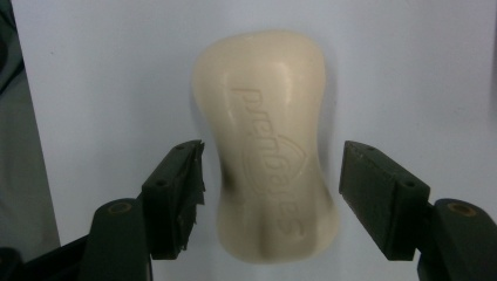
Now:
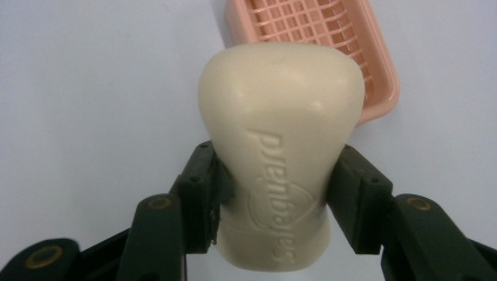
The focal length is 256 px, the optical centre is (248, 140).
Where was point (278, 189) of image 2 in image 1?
moved
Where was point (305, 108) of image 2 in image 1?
moved
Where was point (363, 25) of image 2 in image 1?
out of view
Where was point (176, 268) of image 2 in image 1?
on the gripper
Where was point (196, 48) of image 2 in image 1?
out of view
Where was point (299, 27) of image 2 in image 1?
out of view
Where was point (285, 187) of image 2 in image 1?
moved
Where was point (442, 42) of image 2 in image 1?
out of view
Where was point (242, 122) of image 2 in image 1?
moved
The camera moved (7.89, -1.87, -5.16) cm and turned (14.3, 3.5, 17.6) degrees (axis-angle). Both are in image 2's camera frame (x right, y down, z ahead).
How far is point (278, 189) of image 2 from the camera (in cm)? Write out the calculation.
Same point in image 1: it moved, so can't triangulate
Estimated depth ~ 8.2 cm
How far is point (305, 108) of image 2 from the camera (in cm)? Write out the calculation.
Same point in image 1: it moved, so can't triangulate
Estimated depth ~ 7.3 cm
